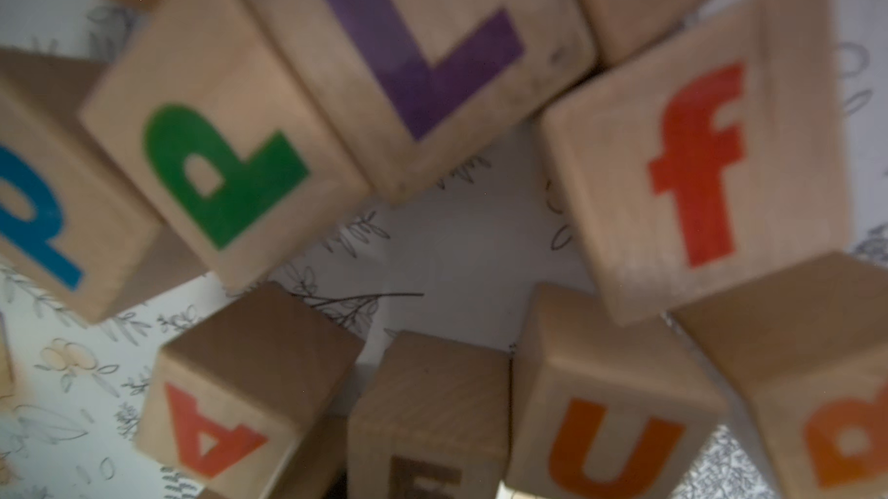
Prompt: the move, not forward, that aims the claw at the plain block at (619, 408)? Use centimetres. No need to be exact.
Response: 2 cm to the right; 5 cm up.

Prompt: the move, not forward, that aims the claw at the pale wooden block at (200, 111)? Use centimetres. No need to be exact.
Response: 3 cm to the left; 9 cm up.

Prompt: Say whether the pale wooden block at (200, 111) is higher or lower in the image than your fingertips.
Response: Higher.

